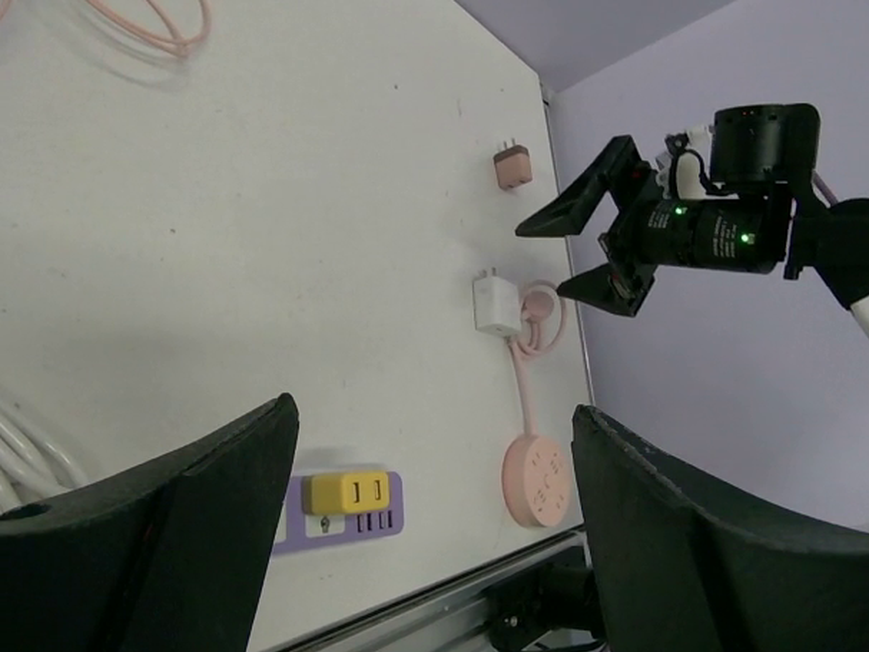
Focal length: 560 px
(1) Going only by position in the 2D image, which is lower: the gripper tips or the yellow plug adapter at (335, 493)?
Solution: the yellow plug adapter at (335, 493)
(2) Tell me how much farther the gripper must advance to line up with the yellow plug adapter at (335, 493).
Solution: 0.072 metres
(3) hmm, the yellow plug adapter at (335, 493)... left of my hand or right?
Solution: left
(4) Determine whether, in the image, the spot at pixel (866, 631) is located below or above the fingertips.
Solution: below
